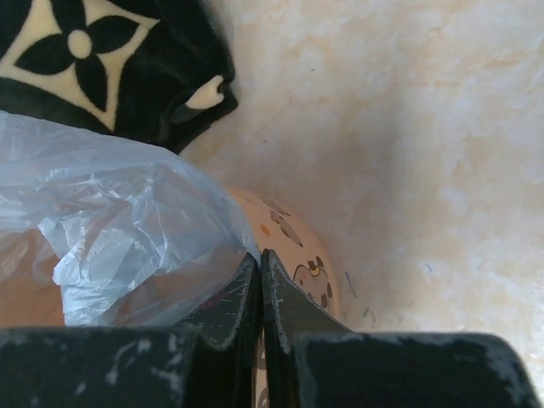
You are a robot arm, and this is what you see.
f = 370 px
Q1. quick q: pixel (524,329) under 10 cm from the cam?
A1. no

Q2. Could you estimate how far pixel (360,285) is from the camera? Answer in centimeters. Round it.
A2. approximately 32 cm

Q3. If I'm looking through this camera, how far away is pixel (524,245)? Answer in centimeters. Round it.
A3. approximately 26 cm

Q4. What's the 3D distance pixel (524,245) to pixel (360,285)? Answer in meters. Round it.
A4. approximately 0.13 m

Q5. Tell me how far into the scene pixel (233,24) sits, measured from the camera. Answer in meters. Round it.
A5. approximately 0.39 m

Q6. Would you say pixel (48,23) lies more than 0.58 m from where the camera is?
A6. no

